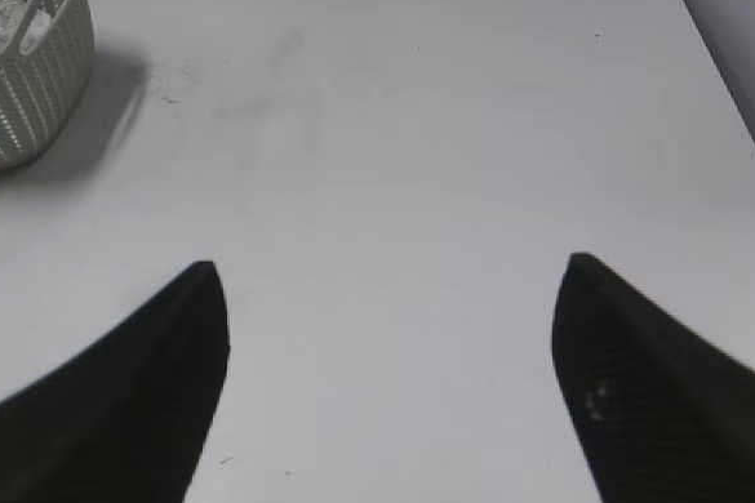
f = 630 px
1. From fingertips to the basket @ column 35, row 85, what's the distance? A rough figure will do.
Right now, the basket @ column 35, row 85 is 34 centimeters from the gripper tips.
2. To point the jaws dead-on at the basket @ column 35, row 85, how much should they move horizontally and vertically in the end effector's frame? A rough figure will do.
Aligning the claw with the basket @ column 35, row 85 in the gripper frame takes 21 centimeters left and 3 centimeters down.
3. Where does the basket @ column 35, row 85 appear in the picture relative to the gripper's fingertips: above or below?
The basket @ column 35, row 85 appears above the gripper's fingertips in the picture.
